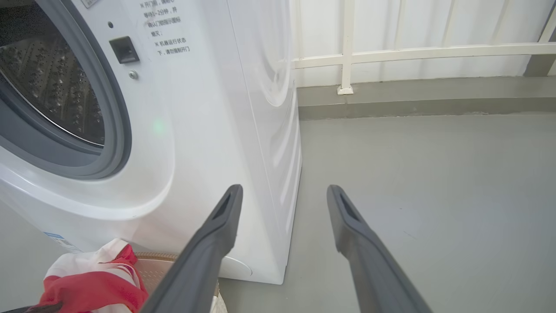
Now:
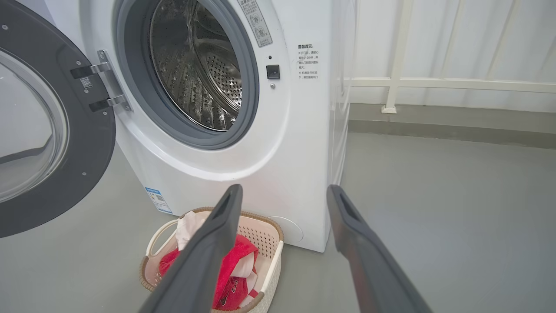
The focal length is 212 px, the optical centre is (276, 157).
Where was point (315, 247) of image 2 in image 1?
[269, 280]
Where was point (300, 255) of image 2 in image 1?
[253, 291]
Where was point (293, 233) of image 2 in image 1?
[240, 270]
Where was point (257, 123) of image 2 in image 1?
[138, 136]
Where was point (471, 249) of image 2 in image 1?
[450, 246]
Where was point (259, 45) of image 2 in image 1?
[86, 5]
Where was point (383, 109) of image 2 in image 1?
[339, 91]
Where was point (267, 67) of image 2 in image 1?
[112, 43]
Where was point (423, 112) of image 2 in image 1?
[380, 89]
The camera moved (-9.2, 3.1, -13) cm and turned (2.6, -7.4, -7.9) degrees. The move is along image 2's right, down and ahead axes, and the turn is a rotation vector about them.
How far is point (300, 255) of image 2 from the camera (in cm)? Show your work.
In image 1: (253, 291)
Lens distortion: small
Without the rotation = (253, 291) rotated by (-2.6, 7.4, 7.9) degrees = (261, 301)
Disparity in y = 301 - 255 = 46 px
Pixels from centre = 301 - 157 = 144 px
Depth = (focal length · move down - pixels from centre · move ahead) / disparity = (212 · 3.1 - 144 · (-13)) / 46 = (657.2 - (-1872)) / 46 = 2529.2 / 46 = 55.0 cm
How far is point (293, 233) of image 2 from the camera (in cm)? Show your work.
In image 1: (240, 270)
Lens distortion: small
Without the rotation = (240, 270) rotated by (-2.6, 7.4, 7.9) degrees = (251, 276)
Disparity in y = 276 - 233 = 43 px
Pixels from centre = 276 - 157 = 119 px
Depth = (focal length · move down - pixels from centre · move ahead) / disparity = (212 · 3.1 - 119 · (-13)) / 43 = (657.2 - (-1547)) / 43 = 2204.2 / 43 = 51.3 cm
